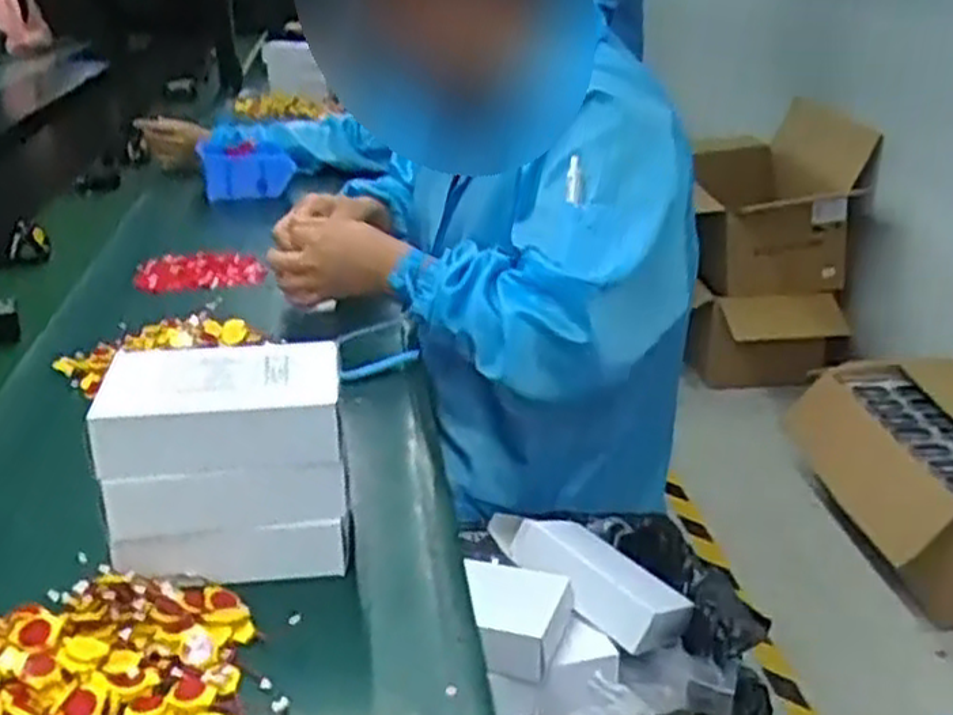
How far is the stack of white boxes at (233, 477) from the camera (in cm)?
59.6
